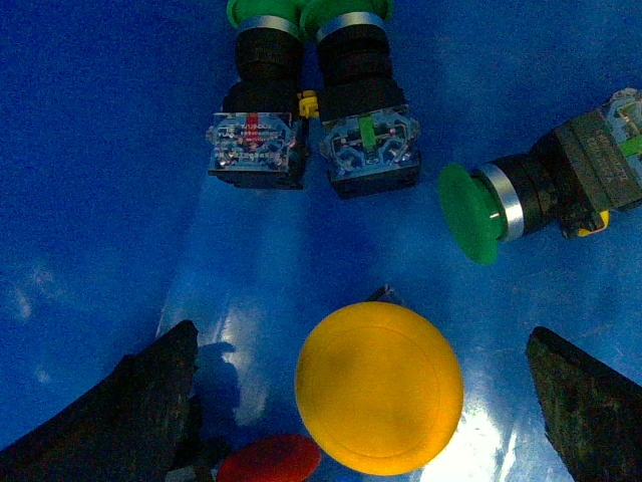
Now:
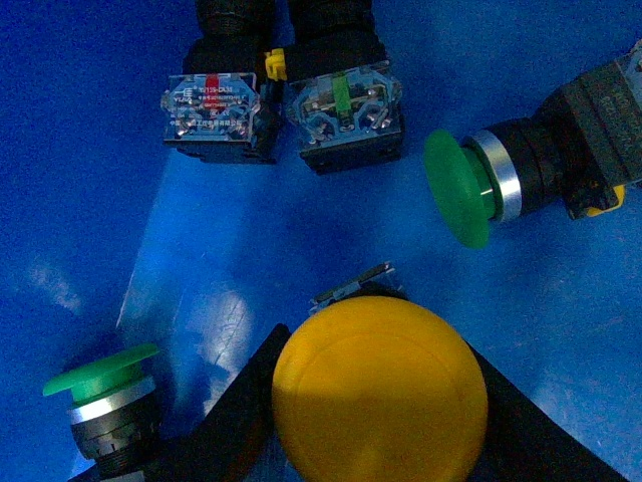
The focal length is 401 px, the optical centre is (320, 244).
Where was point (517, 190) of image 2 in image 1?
[519, 214]
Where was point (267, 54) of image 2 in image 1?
[299, 95]
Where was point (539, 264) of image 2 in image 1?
[537, 278]
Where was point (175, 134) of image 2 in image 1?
[218, 164]
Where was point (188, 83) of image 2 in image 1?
[230, 120]
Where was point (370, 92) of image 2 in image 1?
[392, 130]
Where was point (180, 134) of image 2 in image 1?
[222, 164]
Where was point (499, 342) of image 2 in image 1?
[504, 347]
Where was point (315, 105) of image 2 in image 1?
[344, 141]
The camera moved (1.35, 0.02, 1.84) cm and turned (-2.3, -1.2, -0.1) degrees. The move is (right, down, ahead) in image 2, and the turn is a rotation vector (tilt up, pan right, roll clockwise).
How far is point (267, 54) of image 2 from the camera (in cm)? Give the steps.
Match in image 1: (299, 95)
Lens distortion: small
Corrected for the turn = (299, 95) rotated by (2.3, 1.2, 0.1) degrees = (307, 77)
Shift in x = 307 - 267 = 40 px
Pixels from centre = 307 - 320 = -13 px
Depth = (focal length * move right - pixels from centre * move ahead) / shift = (401 * 1.35 - (-13) * 1.84) / 40 = (541.35 - (-23.92)) / 40 = 565.27 / 40 = 14.1 cm
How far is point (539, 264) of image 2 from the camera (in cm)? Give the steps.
Match in image 1: (537, 278)
Lens distortion: small
Corrected for the turn = (537, 278) rotated by (2.3, 1.2, 0.1) degrees = (547, 263)
Shift in x = 547 - 539 = 8 px, too small to triangulate
Estimated depth: about 13.4 cm
